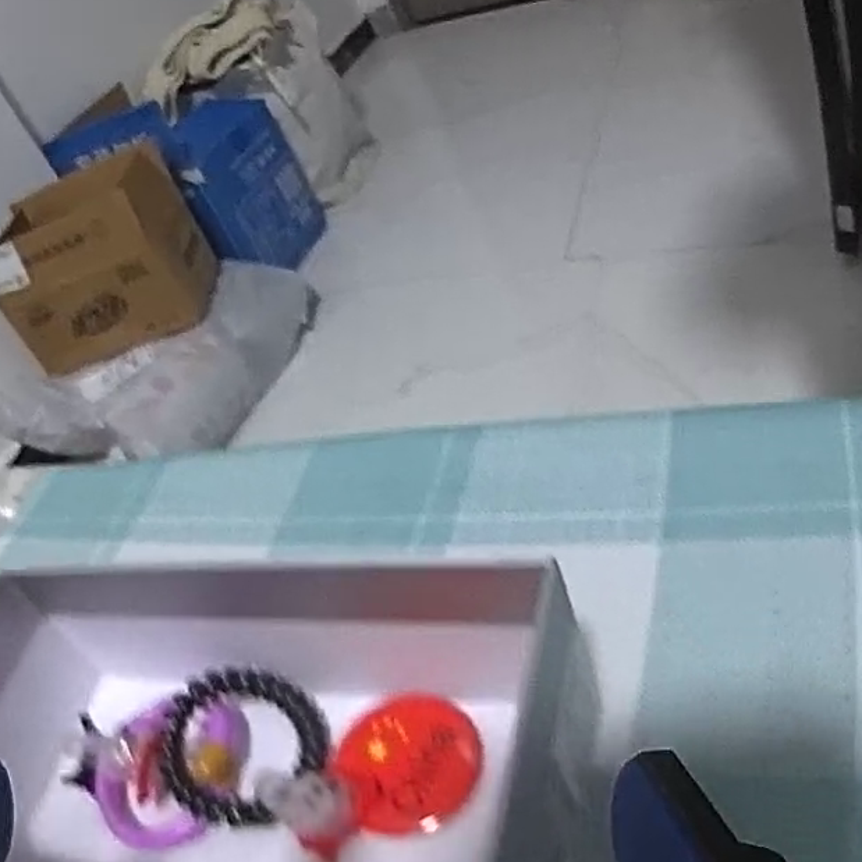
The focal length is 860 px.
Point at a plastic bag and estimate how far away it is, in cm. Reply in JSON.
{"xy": [173, 394], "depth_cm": 106.0}
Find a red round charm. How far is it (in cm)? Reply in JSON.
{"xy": [405, 759], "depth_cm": 22.3}
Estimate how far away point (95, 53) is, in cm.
133.7
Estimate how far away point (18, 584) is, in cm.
26.7
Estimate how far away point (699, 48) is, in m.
1.433
